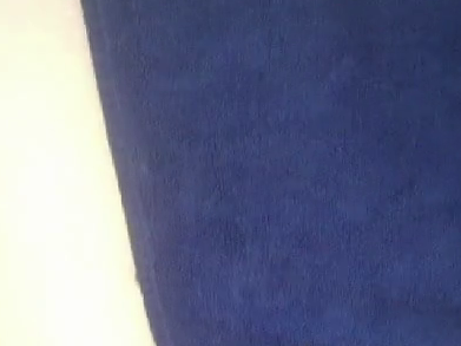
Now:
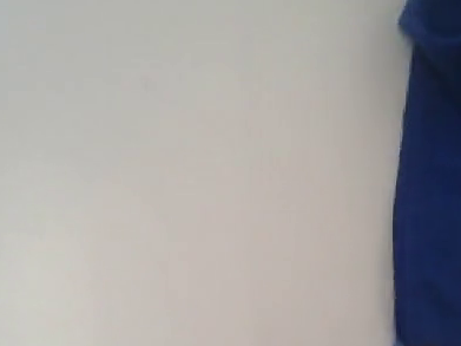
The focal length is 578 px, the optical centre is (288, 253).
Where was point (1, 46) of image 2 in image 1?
out of view
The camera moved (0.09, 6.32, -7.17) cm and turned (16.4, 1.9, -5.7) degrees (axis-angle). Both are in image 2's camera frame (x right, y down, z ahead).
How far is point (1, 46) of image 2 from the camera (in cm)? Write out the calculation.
In image 1: out of view, so can't triangulate
Depth ≈ 27.9 cm
